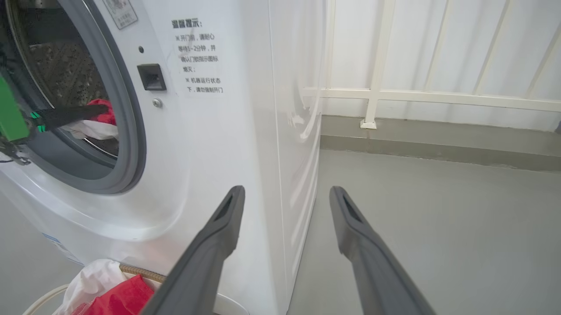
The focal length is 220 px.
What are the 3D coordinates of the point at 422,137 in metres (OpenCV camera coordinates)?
(0.620, -0.084, 0.900)

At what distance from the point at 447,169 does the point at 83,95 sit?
117.1 centimetres

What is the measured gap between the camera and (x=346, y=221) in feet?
0.251

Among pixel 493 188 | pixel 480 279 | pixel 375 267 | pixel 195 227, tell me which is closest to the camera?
pixel 375 267

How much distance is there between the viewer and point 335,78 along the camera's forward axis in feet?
3.202

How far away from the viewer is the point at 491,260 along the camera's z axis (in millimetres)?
497

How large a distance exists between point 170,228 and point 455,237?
70.1cm

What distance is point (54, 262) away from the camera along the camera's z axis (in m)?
0.557

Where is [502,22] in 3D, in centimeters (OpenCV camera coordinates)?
(79.9, -47.8, 69.5)

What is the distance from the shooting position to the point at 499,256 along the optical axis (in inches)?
19.87

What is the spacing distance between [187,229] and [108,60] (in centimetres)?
19.4

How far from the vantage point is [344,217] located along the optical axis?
0.256 feet

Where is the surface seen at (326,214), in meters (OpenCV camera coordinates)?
(0.148, 0.178, 0.652)

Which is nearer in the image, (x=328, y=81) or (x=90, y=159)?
(x=90, y=159)

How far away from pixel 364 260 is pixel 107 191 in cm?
37.2

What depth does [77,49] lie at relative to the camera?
0.448 metres

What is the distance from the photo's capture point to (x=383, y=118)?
1.071m

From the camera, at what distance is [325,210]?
66.7 centimetres

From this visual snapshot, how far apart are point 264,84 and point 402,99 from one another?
0.926 metres

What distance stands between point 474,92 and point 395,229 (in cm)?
71.5

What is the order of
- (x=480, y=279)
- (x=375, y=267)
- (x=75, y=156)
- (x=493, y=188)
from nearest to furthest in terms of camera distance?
1. (x=375, y=267)
2. (x=75, y=156)
3. (x=480, y=279)
4. (x=493, y=188)

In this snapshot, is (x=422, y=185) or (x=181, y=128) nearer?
(x=181, y=128)

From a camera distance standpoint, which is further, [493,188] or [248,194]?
[493,188]
